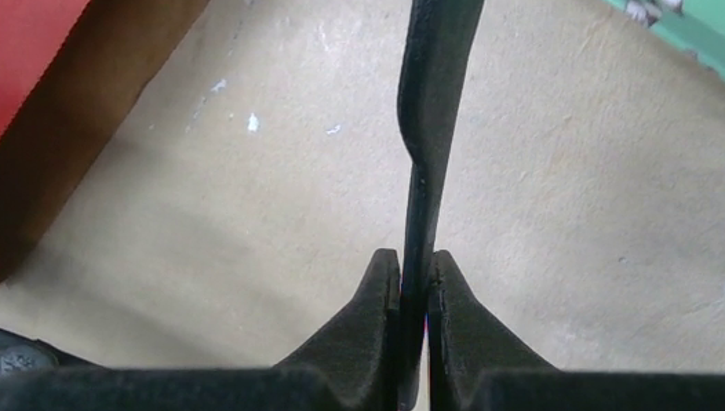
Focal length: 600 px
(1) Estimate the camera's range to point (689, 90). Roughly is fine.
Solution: Roughly 0.18 meters.
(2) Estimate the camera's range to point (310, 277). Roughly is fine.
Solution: Roughly 0.25 meters.
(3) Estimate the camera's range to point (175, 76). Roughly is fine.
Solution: Roughly 0.26 meters.
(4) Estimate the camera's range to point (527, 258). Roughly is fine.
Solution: Roughly 0.21 meters.
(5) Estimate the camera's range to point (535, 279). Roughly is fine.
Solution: Roughly 0.21 meters.
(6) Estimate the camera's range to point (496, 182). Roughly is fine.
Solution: Roughly 0.21 meters.
